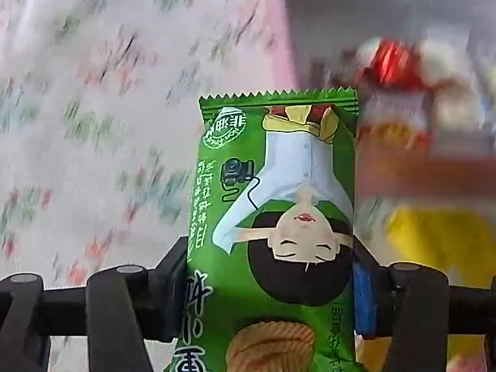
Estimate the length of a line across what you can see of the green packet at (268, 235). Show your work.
Real size: about 4.4 cm
Edge pixels: (188, 235), (352, 237)
Size in the image = sqrt((352 - 188)^2 + (237 - 235)^2) = 164 px
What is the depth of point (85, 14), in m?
0.324
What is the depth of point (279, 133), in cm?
14.1
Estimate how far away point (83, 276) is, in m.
0.211
